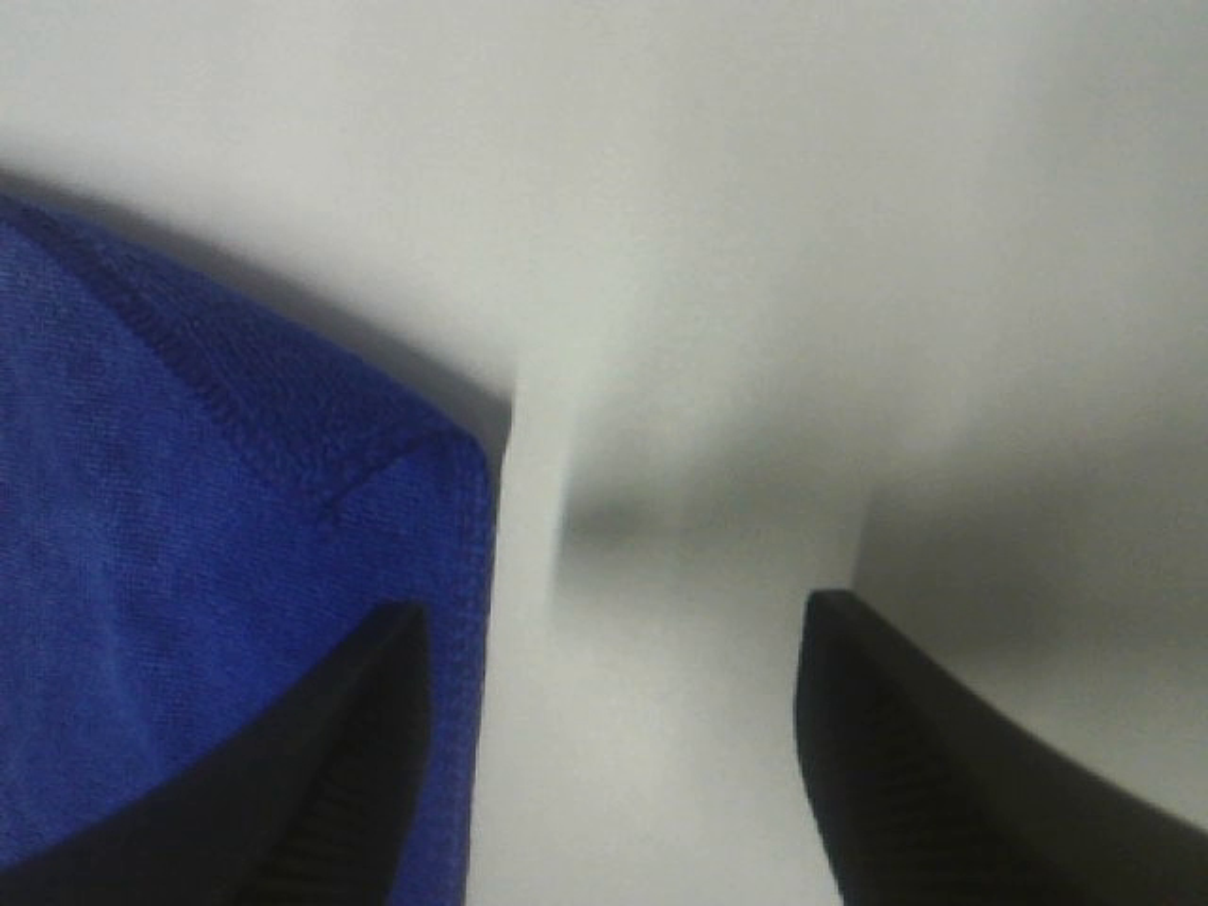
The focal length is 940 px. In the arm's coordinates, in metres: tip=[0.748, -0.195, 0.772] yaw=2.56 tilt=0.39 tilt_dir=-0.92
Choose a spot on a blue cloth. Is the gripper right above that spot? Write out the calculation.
Blue cloth: pixel (223, 489)
Going straight down, the gripper lands at: (668, 581)
Gap right in the picture ~ -0.083 m
Gap up in the picture ~ 0.005 m
Picture right, in the arm's axes = (cos(yaw), sin(yaw)) = (cos(2.56), sin(2.56)) = (-0.836, 0.549)
Picture up, in the arm's axes = (-sin(yaw), cos(yaw)) = (-0.549, -0.836)
Move = gap right * picture right + gap up * picture up = -0.083 * (-0.836, 0.549) + 0.005 * (-0.549, -0.836) = (0.067, -0.050) m
Target = tip + move = (0.748, -0.195) + (0.067, -0.050) = (0.815, -0.245) m
Length of the move = sqrt(0.067**2 + (-0.050)**2) = 0.084 m
Lined up (within 0.02 m)? 0.084 >= 0.02, so no
